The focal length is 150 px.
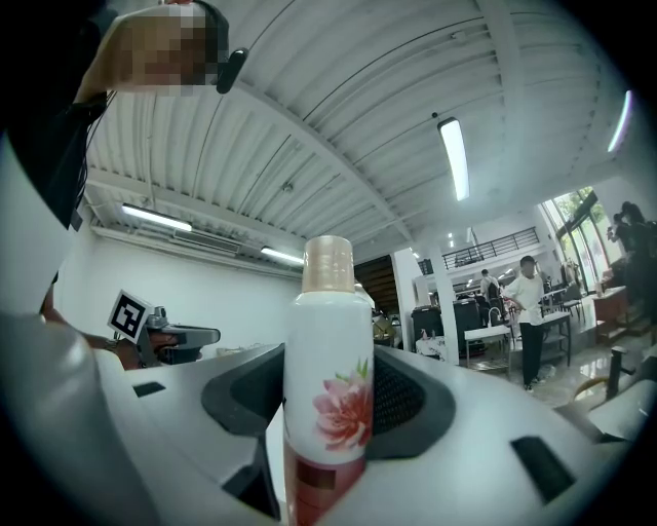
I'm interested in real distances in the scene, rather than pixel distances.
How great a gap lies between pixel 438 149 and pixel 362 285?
155.49 inches

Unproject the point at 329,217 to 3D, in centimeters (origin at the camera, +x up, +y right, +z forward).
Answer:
(77.1, -1.4, 248.2)

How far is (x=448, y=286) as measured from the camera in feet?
7.561

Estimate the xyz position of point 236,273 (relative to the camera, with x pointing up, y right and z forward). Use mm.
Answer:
(-224, -2150, 3251)

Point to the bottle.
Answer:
(326, 396)

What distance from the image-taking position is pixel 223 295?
9.554 ft

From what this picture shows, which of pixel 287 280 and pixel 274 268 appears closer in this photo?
pixel 274 268

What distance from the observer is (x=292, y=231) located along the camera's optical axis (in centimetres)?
279.8

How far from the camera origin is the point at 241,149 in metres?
1.224

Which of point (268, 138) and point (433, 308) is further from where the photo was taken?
point (433, 308)

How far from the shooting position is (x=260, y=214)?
224.0 centimetres

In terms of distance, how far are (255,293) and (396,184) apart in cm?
360.5

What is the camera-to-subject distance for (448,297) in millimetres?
2262

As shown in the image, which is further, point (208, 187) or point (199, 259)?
point (199, 259)

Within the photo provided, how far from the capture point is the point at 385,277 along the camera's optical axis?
13.959ft

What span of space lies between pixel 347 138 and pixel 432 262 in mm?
2507

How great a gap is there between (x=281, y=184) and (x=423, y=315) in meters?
3.269

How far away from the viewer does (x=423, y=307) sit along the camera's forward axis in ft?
9.021
